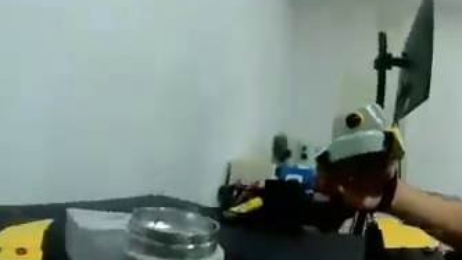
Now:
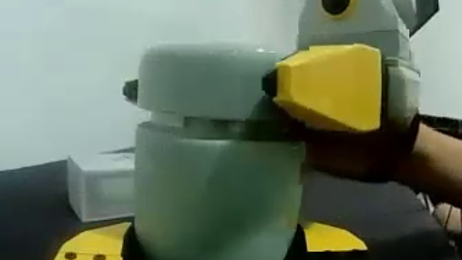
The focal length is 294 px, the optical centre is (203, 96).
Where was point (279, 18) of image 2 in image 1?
[283, 79]
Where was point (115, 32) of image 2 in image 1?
[121, 90]
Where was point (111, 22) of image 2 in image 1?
[118, 81]
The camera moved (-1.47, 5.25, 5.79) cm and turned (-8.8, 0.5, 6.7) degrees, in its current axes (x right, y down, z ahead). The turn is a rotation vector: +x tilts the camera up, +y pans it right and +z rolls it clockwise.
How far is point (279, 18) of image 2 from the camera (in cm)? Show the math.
In image 1: (283, 79)
Lens distortion: small
With the camera's turn undone = (283, 79) rotated by (8.8, -0.5, -6.7) degrees = (277, 24)
Disparity in y = 24 - 18 = 6 px, too small to triangulate
Depth by eye ≈ 227.6 cm
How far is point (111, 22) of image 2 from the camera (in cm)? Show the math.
In image 1: (118, 81)
Lens distortion: too large to triangulate
Depth by eye ≈ 68.9 cm
